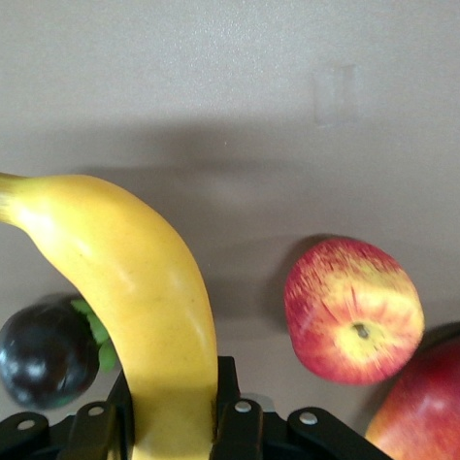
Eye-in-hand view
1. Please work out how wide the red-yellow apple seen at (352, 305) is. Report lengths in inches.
2.5
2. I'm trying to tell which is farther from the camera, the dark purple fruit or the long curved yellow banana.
dark purple fruit
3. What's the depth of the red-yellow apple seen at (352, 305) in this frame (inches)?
6.9
